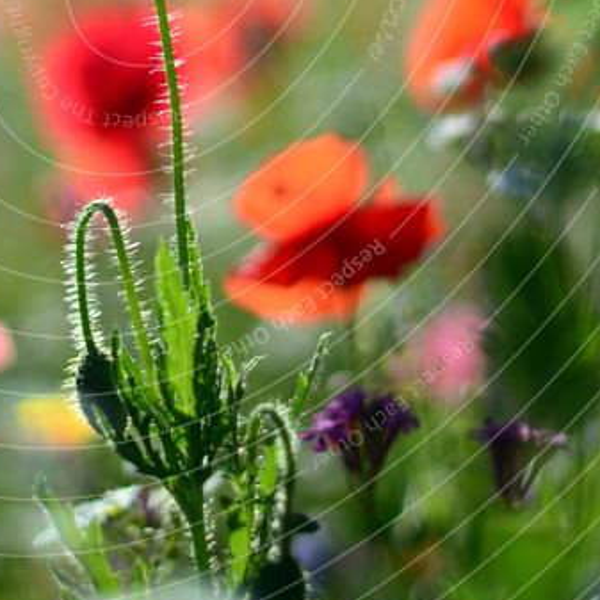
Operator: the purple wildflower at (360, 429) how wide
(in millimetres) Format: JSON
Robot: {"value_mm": 24}
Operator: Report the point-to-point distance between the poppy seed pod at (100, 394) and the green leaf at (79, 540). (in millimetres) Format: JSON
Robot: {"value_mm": 57}
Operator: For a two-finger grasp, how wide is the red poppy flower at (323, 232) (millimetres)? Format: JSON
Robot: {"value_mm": 48}
